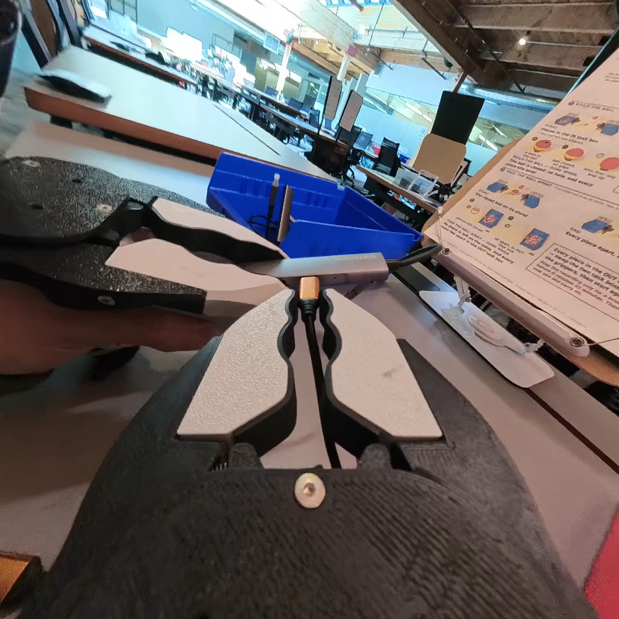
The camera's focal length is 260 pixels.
Looking at this photo, would you say the point at x=234, y=231 is nearer to the camera than the point at x=420, y=203? Answer: yes
Next: the point at x=515, y=183 or the point at x=163, y=72, which is closer to the camera? Answer: the point at x=515, y=183
Please compute the straight-line distance between the point at x=163, y=72 and the point at x=484, y=469. Use m. Answer: roughly 3.122 m
What distance is the point at x=179, y=250 from the camera at? Use m. Answer: roughly 0.128 m
what is distance between the point at x=420, y=203 and the point at x=179, y=250
Use m. Answer: roughly 1.932 m
I need to know which is nearer the camera, the point at x=484, y=469 or the point at x=61, y=117. Answer: the point at x=484, y=469
What is the direct line distance between the point at x=515, y=183 and the point at x=234, y=231? Use m. Answer: roughly 0.444 m
